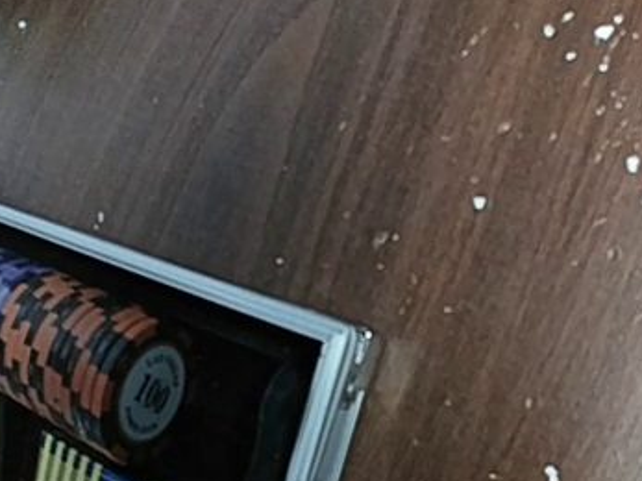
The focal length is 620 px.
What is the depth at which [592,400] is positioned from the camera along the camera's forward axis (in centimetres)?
13.8

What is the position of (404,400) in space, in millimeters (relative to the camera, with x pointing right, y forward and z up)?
(21, 156, -41)

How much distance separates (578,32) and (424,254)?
0.251 ft

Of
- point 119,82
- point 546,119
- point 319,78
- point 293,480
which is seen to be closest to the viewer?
point 293,480

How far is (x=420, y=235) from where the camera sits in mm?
163

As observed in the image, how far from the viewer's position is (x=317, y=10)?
19.0 centimetres

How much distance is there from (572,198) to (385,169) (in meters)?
0.05

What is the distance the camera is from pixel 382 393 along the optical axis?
0.16 m

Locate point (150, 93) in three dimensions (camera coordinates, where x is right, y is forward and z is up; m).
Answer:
(-0.059, 0.207, 0.051)

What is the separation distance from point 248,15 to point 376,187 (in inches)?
3.07

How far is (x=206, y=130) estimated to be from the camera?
195 millimetres

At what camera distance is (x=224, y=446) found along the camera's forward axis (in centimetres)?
16.2

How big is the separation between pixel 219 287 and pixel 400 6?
10.0 centimetres

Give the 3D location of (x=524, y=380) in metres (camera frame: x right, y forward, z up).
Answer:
(0.050, 0.146, -0.034)

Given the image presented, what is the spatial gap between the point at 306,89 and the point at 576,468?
0.429 feet

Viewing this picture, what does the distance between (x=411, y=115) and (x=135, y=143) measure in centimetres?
9.4

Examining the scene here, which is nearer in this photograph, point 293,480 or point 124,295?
point 293,480

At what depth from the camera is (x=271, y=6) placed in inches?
7.74

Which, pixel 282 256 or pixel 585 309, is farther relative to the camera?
pixel 282 256

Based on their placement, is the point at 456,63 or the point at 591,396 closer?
the point at 591,396

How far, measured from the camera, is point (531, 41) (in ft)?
0.53

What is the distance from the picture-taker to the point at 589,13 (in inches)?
6.23

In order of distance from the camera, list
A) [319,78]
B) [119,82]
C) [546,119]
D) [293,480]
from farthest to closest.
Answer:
[119,82] > [319,78] > [546,119] > [293,480]
